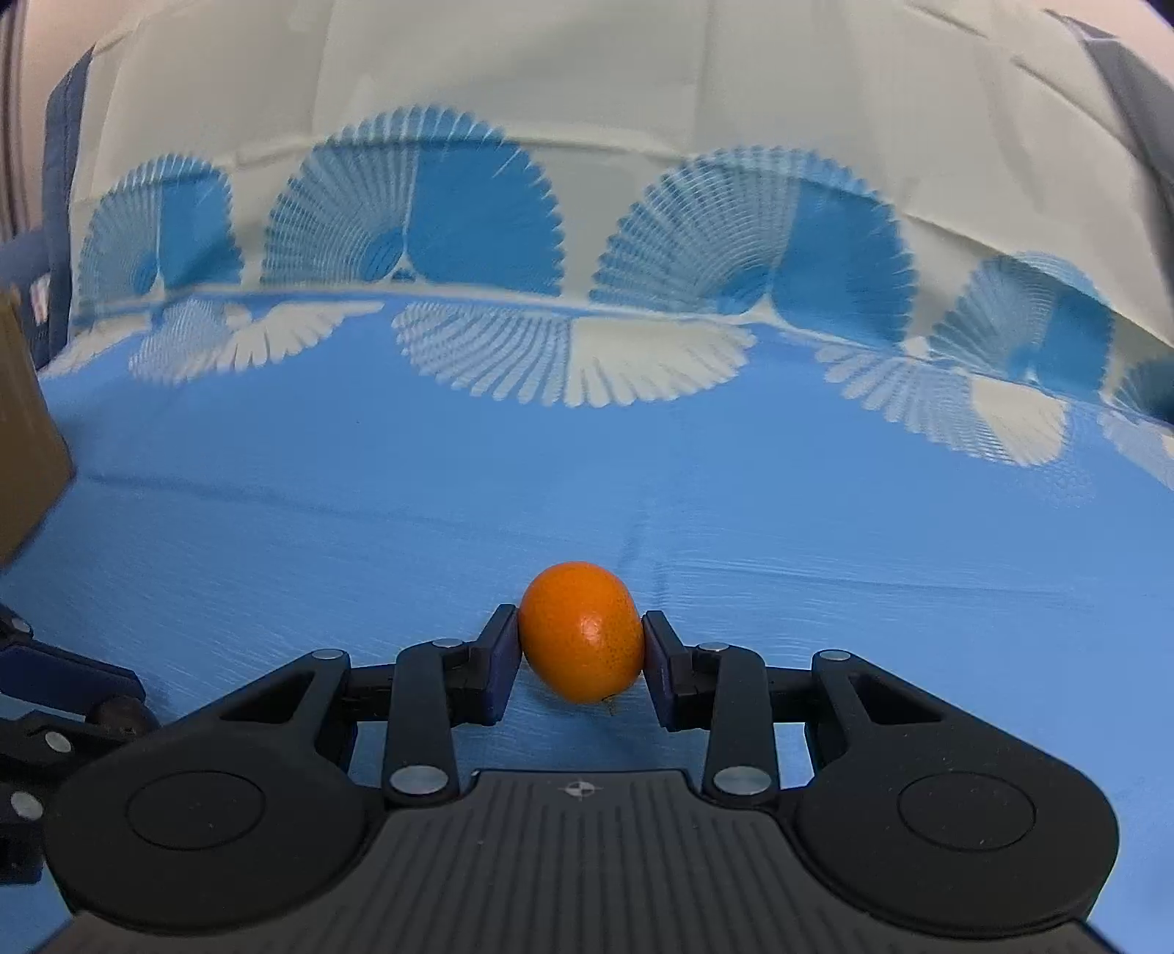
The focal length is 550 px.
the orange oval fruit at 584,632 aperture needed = 29 millimeters
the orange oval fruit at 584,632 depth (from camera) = 124 millimeters
